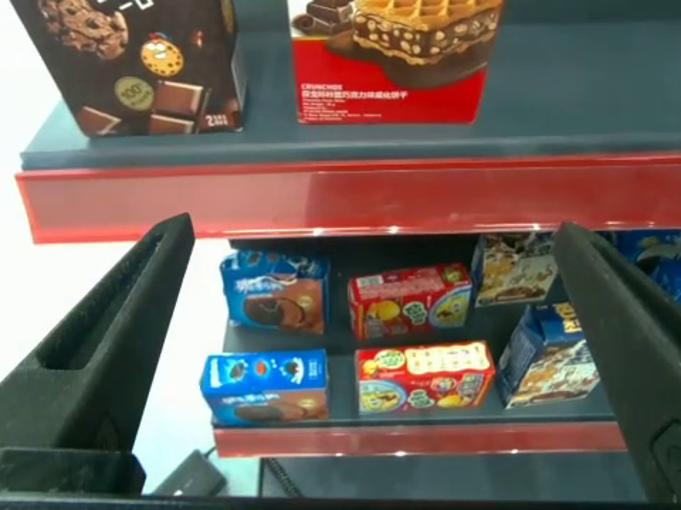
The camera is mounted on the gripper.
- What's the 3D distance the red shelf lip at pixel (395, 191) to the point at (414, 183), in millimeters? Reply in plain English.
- The direct distance between the red shelf lip at pixel (395, 191) and the point at (414, 183) works out to 10 mm.
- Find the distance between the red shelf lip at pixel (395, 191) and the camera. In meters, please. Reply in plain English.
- The red shelf lip at pixel (395, 191) has a depth from the camera of 0.220 m.
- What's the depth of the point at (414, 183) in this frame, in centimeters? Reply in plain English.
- The point at (414, 183) lies at roughly 21.8 cm from the camera.
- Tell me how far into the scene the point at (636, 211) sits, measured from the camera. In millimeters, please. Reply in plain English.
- The distance from the camera to the point at (636, 211) is 231 mm.
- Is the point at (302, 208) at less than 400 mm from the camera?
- yes
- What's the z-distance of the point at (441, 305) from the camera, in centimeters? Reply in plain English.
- Seen from the camera, the point at (441, 305) lies at a depth of 53.2 cm.
